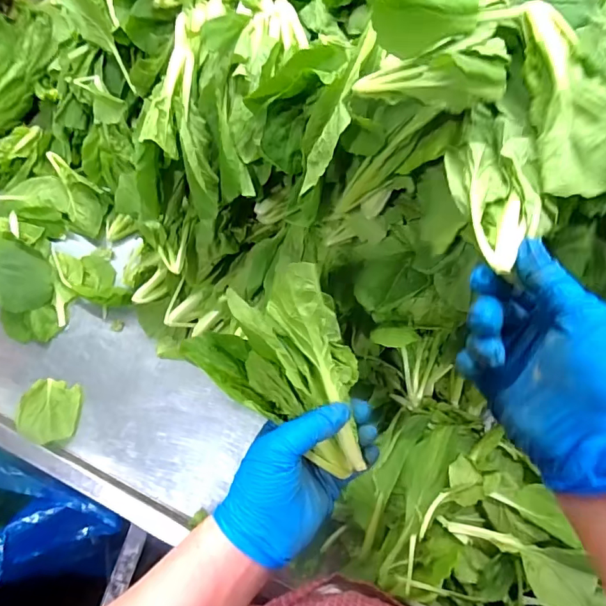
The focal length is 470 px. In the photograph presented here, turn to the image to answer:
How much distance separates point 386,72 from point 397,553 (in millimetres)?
423

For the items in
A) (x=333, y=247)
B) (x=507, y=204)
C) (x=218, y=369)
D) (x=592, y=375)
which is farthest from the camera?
(x=333, y=247)

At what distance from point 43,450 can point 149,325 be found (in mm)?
178

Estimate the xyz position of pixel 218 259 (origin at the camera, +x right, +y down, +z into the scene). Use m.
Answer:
(-0.093, -0.048, 0.522)

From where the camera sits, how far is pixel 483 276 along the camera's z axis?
0.291 metres

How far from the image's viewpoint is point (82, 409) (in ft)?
1.801

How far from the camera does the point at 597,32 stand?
0.360m

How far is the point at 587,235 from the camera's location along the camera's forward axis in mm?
346

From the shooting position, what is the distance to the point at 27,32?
628 millimetres

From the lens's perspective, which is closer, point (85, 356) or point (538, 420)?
point (538, 420)

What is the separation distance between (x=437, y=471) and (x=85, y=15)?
2.152 feet

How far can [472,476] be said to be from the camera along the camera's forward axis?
1.490 feet

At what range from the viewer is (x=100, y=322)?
58.7 cm

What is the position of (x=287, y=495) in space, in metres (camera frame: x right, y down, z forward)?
(-0.011, 0.136, 0.332)

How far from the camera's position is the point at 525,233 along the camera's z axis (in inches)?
11.45

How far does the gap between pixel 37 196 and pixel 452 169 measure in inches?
21.95

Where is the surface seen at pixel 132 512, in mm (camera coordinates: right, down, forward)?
(-187, 229, 513)

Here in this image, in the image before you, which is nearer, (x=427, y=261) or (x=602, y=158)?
(x=602, y=158)

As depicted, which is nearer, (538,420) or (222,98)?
(538,420)

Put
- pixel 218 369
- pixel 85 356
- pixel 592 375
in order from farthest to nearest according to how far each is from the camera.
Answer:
pixel 85 356 → pixel 218 369 → pixel 592 375

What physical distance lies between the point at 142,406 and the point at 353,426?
29.8 centimetres

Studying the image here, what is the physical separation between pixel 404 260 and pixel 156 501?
374mm

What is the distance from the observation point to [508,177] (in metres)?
0.312
